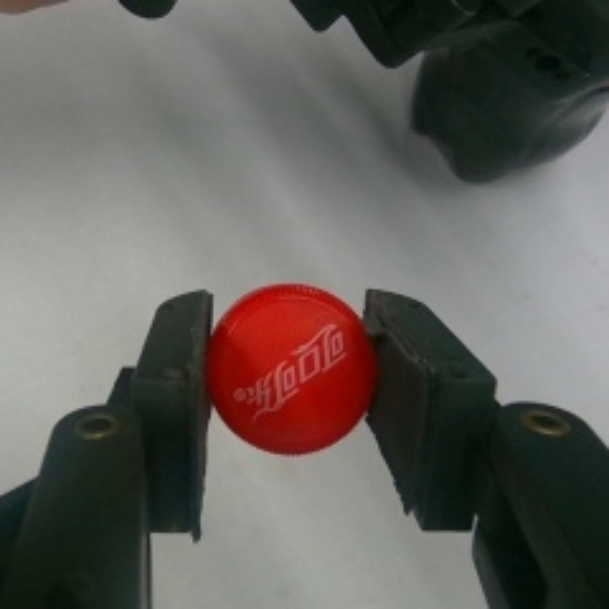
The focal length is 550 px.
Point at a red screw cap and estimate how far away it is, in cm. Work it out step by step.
Position in the image: (288, 369)
Edge pixels: (293, 285), (293, 452)
Size in the image = 452 - 285 = 167 px
Physical size ≈ 2.7 cm
Distance from the camera = focal length × physical size / size in the image = 550 × 2.7 / 167 = 8.9 cm
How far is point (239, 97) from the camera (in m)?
0.219
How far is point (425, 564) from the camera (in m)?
0.177
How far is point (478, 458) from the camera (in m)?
0.074
